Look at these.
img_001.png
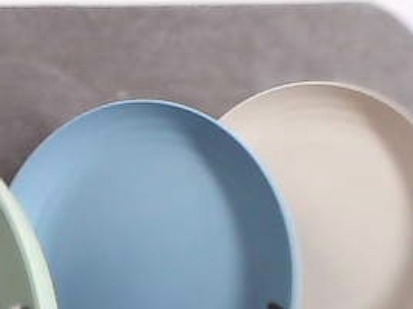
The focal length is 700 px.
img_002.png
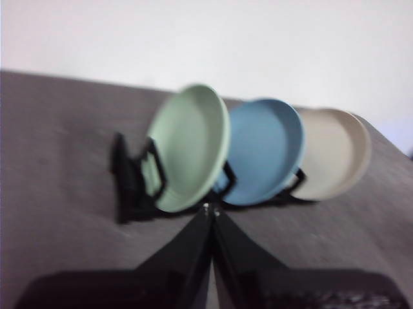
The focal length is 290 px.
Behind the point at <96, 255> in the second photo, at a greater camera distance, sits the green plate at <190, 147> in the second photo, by 74 millimeters.
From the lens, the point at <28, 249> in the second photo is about 358 millimeters away.
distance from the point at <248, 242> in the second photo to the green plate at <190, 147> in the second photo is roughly 365 millimeters
